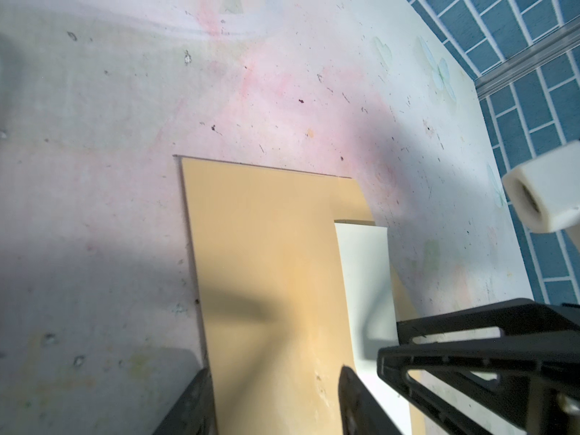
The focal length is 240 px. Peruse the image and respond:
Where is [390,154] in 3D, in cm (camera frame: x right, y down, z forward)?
(9.6, -5.5, 24.6)

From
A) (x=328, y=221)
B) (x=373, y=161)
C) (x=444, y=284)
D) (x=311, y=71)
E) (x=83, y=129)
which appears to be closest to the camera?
(x=83, y=129)

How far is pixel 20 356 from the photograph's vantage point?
0.063 m

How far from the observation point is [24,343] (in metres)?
0.065

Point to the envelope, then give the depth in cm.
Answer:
(262, 245), 12.4 cm

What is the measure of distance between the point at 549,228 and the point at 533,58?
64.6 centimetres

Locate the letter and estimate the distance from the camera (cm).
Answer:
(364, 282), 16.1 cm

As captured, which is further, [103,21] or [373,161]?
[373,161]

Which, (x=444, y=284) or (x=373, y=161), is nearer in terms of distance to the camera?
(x=373, y=161)

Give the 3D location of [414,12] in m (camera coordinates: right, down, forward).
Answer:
(0.192, -0.296, 0.420)

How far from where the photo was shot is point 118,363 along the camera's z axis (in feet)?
0.252

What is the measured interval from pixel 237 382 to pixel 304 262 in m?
0.065

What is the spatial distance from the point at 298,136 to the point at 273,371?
131mm

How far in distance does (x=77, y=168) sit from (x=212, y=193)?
5.1 centimetres

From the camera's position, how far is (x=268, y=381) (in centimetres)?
10.5

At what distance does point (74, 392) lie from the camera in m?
0.068

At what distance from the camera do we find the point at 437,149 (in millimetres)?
333

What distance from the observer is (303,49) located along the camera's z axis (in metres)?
0.199

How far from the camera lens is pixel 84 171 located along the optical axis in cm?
8.7
